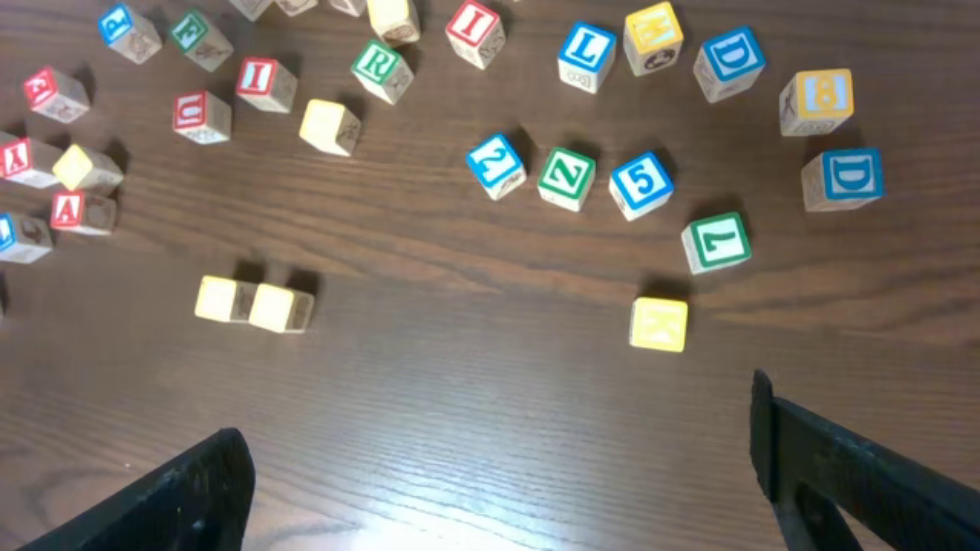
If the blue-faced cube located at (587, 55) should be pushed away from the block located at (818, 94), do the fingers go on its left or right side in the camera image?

right

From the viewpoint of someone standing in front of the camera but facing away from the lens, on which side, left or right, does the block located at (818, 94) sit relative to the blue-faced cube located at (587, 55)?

right

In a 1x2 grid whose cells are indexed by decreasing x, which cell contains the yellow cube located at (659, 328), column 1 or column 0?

column 0

